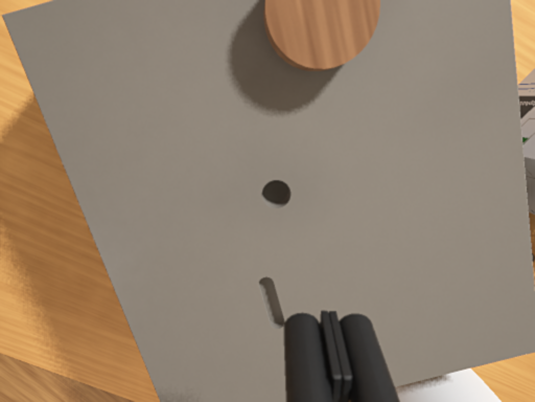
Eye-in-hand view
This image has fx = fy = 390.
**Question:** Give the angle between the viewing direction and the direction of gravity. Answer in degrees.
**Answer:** 15

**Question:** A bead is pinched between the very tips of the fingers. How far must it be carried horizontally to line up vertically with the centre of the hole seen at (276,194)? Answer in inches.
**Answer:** 0.9

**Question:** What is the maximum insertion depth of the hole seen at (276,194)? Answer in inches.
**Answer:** 0.4

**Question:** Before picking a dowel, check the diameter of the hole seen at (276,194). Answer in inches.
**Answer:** 0.5

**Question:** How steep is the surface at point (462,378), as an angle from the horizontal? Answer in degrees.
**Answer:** 87

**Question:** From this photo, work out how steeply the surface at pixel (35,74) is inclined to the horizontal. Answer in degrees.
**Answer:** 0

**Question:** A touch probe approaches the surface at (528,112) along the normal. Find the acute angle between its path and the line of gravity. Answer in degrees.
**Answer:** 90

